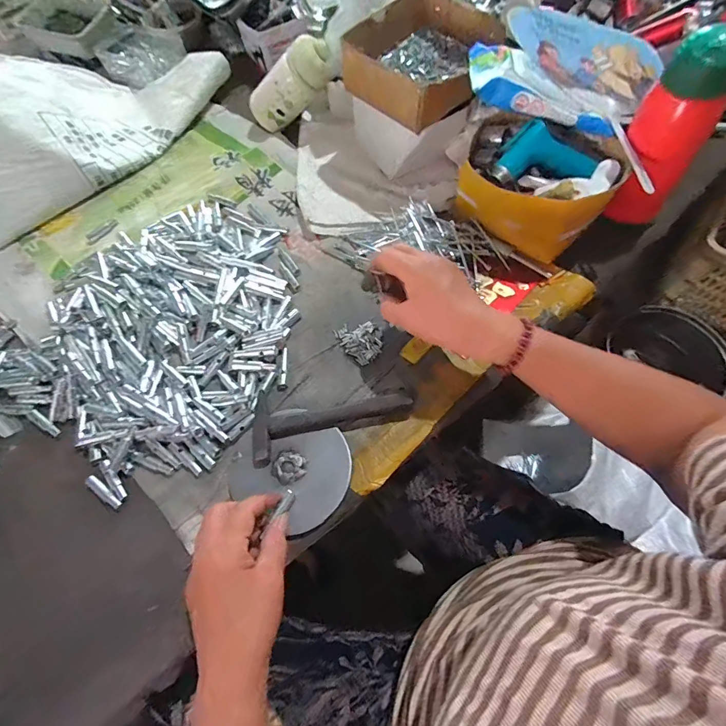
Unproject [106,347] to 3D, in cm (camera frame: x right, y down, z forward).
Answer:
(-31.5, -1.9, 47.9)

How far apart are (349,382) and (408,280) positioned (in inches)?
5.70

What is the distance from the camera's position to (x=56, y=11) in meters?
0.854

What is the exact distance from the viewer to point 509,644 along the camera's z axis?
29.7 centimetres

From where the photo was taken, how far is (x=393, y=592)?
75.9 centimetres

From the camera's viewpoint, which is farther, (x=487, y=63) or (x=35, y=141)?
(x=35, y=141)

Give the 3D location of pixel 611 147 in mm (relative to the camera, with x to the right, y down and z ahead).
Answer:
(298, -258, 469)

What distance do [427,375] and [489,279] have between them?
0.521ft

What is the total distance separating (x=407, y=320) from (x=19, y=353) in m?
0.493

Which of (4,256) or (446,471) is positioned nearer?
(446,471)

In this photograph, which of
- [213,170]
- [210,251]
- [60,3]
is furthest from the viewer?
[60,3]

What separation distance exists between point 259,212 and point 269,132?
0.596 ft

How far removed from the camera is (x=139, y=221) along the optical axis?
59.8cm

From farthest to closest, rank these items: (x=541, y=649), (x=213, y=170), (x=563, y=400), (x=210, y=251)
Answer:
(x=213, y=170)
(x=210, y=251)
(x=563, y=400)
(x=541, y=649)

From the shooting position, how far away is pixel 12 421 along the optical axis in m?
0.462

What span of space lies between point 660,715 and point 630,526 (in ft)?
1.897

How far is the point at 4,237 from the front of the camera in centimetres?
58.3

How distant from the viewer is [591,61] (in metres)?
0.524

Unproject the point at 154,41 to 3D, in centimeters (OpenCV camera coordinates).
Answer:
(-43.5, -67.0, 81.4)

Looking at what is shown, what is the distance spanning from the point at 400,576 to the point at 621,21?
1053 mm

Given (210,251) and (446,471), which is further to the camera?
(210,251)

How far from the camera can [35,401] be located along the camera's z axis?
472mm

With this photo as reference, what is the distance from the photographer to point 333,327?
0.495m
